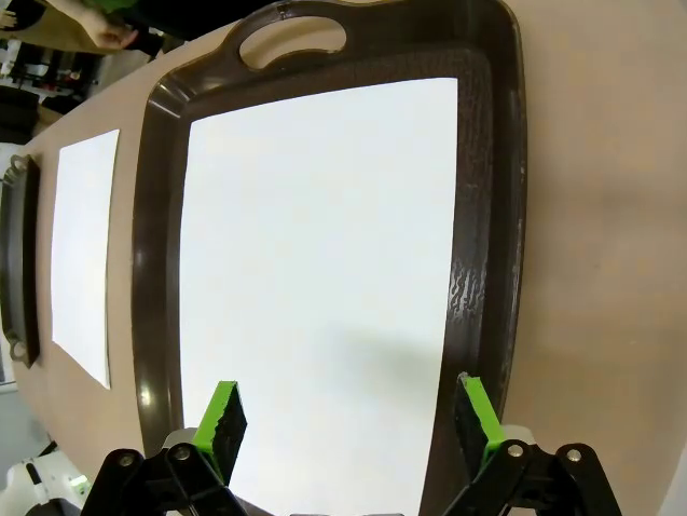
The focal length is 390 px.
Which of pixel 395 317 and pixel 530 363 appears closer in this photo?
pixel 530 363

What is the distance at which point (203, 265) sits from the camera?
0.894 ft

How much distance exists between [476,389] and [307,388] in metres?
0.130

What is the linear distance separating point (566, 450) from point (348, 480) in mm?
164

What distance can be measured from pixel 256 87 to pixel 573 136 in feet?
0.651

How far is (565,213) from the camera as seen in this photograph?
158 millimetres

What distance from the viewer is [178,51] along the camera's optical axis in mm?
308

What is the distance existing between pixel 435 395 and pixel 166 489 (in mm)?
139

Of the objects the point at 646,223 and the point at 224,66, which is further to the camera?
the point at 224,66

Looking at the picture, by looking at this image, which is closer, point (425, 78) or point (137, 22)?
point (425, 78)

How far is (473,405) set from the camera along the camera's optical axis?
0.363 feet

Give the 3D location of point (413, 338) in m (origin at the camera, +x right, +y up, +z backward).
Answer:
(0.035, -0.040, -0.190)

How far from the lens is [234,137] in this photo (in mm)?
256

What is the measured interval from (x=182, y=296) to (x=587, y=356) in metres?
0.274

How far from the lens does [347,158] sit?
20.9 cm

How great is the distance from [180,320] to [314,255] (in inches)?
5.55

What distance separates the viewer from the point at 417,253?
18.9 cm

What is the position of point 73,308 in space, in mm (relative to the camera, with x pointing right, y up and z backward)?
(-359, -64, -429)

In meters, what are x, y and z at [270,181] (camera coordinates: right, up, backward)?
(-0.046, 0.048, -0.238)

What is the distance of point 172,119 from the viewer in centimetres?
28.9

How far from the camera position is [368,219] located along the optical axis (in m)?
0.203

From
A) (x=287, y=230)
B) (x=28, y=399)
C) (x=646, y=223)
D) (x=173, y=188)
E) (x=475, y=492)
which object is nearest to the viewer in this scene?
(x=475, y=492)

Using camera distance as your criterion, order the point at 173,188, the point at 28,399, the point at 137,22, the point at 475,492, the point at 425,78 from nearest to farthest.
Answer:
the point at 475,492
the point at 425,78
the point at 173,188
the point at 137,22
the point at 28,399
